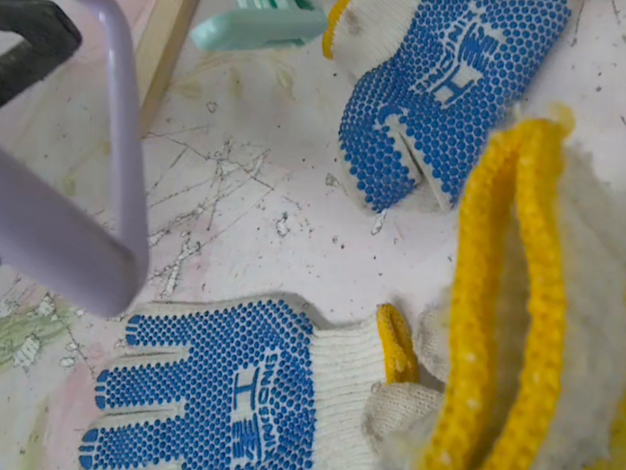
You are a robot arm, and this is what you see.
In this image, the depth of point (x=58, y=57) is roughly 19.3 centimetres.
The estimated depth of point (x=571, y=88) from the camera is 24.3 centimetres.
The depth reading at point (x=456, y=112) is 24.7 centimetres.
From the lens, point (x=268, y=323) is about 30.9 centimetres away.
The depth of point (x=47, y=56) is 19.3 centimetres.
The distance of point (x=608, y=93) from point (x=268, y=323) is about 19.4 centimetres.
